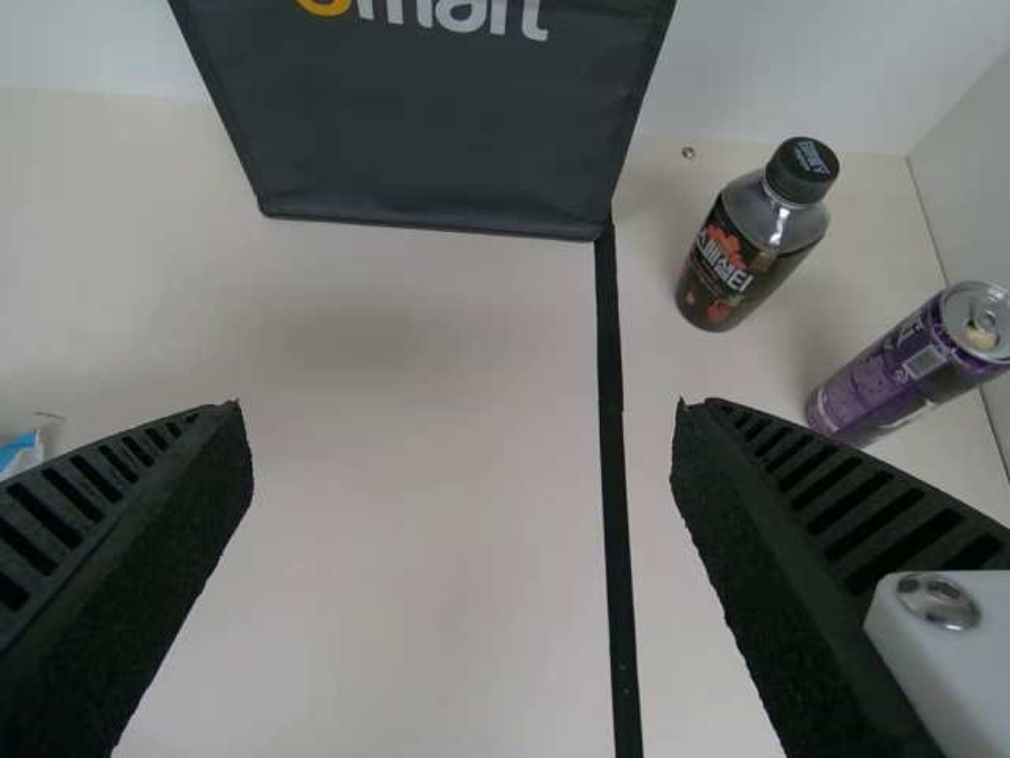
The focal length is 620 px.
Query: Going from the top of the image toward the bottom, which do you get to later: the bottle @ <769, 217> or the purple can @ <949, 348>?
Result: the purple can
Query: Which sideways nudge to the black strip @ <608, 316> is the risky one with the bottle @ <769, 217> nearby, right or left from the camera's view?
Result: right
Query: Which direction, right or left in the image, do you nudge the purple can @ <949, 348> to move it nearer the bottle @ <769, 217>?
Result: left
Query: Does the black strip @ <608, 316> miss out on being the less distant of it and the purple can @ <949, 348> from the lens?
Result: yes
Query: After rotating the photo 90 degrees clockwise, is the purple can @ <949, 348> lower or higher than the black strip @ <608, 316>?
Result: lower
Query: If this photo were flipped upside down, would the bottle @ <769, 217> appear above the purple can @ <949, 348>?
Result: no
